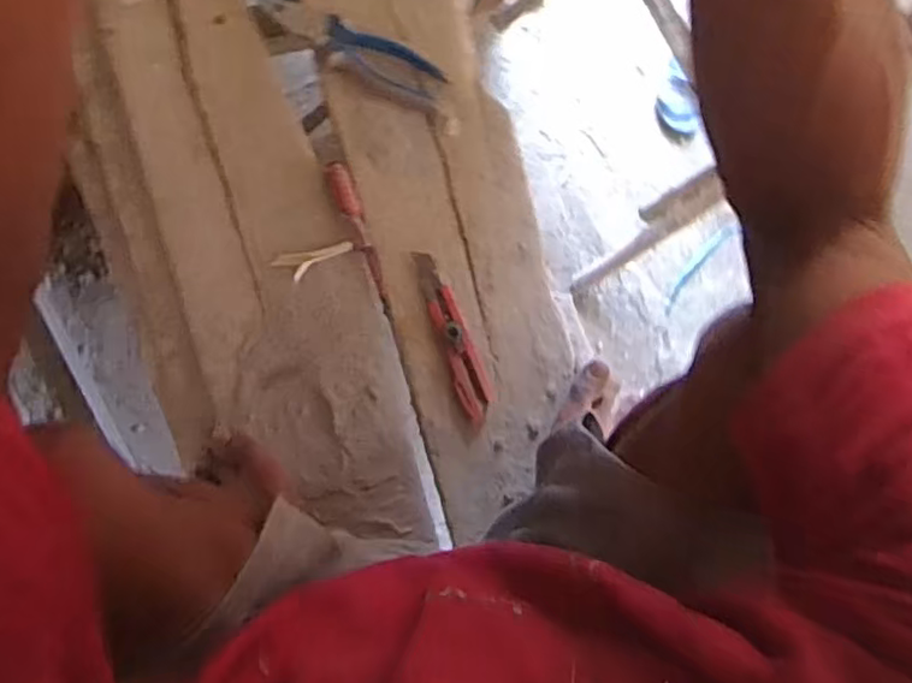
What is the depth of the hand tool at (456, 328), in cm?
73.5
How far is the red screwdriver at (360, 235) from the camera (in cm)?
73.4
